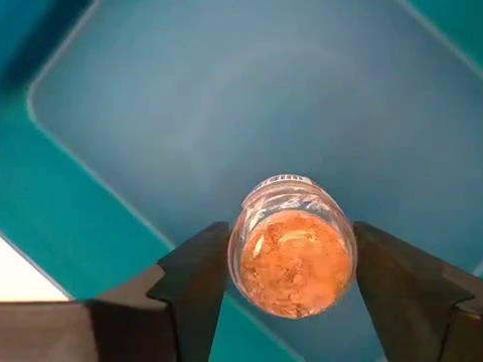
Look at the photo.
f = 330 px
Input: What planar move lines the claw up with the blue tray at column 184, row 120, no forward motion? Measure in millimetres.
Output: 48 left, then 29 up
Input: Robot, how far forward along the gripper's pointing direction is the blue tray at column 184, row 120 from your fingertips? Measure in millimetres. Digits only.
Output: 70
